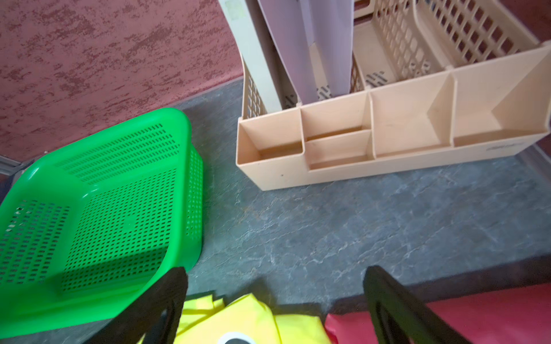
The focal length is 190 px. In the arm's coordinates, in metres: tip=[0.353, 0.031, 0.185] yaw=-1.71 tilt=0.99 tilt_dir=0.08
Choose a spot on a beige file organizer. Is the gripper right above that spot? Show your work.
Beige file organizer: at (431, 111)
Going straight down, the gripper lands at: (317, 280)
Offset right in the picture ≈ 0.161 m
Offset up in the picture ≈ 0.173 m
Picture right, in the arm's axes = (cos(yaw), sin(yaw)) = (cos(-1.71), sin(-1.71)) = (-0.139, -0.990)
Picture up, in the arm's axes = (-sin(yaw), cos(yaw)) = (0.990, -0.139)
Move = offset right × picture right + offset up × picture up = 0.161 × (-0.139, -0.990) + 0.173 × (0.990, -0.139) = (0.149, -0.183) m
Target = tip + move = (0.353, 0.031) + (0.149, -0.183) = (0.502, -0.152) m
Distance to move = √(0.149² + (-0.183)²) = 0.236 m
Lined up (within 0.02 m)? 0.236 ≥ 0.02, so no
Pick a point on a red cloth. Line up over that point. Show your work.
Red cloth: at (496, 312)
Going straight down, the gripper lands at: (317, 280)
Offset right in the picture ≈ 0.150 m
Offset up in the picture ≈ -0.020 m
Picture right, in the arm's axes = (cos(yaw), sin(yaw)) = (cos(-1.71), sin(-1.71)) = (-0.139, -0.990)
Picture up, in the arm's axes = (-sin(yaw), cos(yaw)) = (0.990, -0.139)
Move = offset right × picture right + offset up × picture up = 0.150 × (-0.139, -0.990) + (-0.020) × (0.990, -0.139) = (-0.041, -0.146) m
Target = tip + move = (0.353, 0.031) + (-0.041, -0.146) = (0.312, -0.115) m
Distance to move = √((-0.041)² + (-0.146)²) = 0.152 m
Lined up to begin with (within 0.02 m)? 0.152 ≥ 0.02, so no
